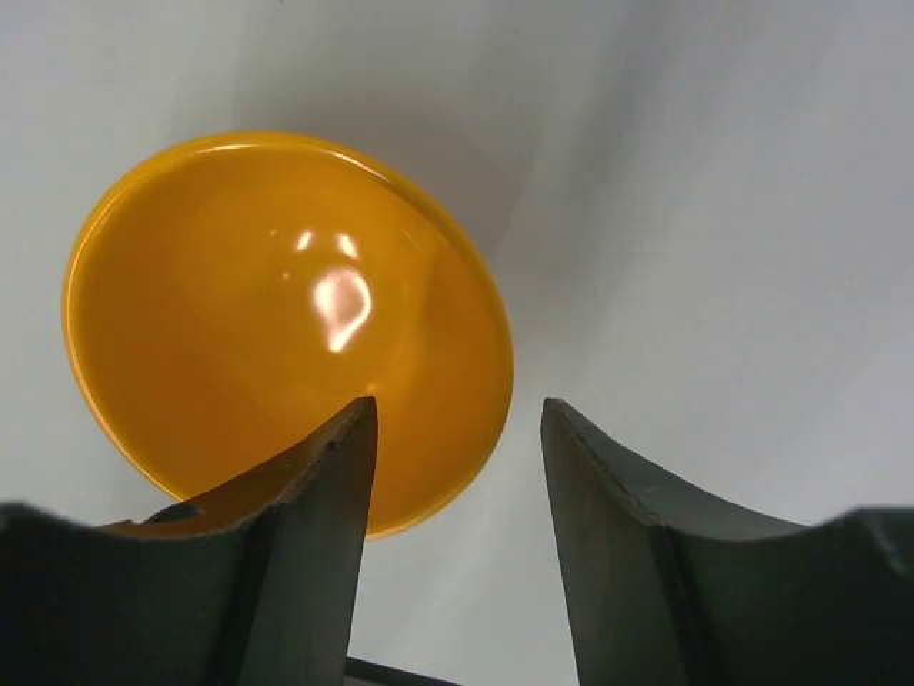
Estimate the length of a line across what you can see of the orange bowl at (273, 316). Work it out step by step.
Actual size ≈ 11.6 cm
Edges: (65, 279), (512, 375)
Size in the image = √((512 − 65)² + (375 − 279)²) = 457 px
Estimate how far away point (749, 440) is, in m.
0.21
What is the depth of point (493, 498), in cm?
22.6
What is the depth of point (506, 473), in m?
0.22
